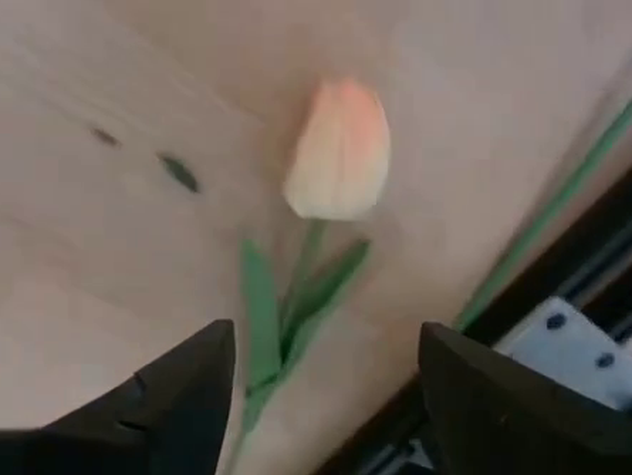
quick check: the peach tulip or the leaf at column 259, row 286 closer to cam?
=> peach tulip
Check whether the width of the peach tulip is under 8 cm.
=> yes
Please tell me how long the peach tulip is. Use centimetres. No need to be exact. Digits only.
=> 5
